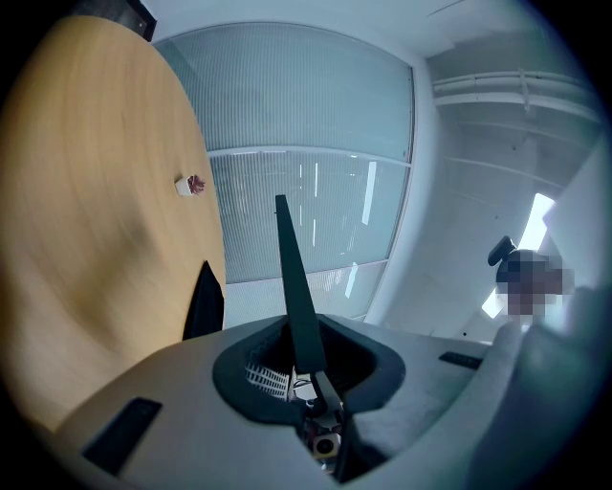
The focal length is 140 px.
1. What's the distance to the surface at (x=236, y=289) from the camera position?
52.7 inches
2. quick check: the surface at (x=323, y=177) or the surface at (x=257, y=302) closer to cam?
the surface at (x=323, y=177)
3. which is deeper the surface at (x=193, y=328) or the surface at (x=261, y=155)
the surface at (x=261, y=155)
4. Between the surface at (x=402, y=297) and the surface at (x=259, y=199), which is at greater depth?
the surface at (x=402, y=297)
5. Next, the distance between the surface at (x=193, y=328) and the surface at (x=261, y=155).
40.8 inches
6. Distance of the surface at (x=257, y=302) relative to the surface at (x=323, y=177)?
55.4 inches
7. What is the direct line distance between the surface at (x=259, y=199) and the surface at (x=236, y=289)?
36.1 inches
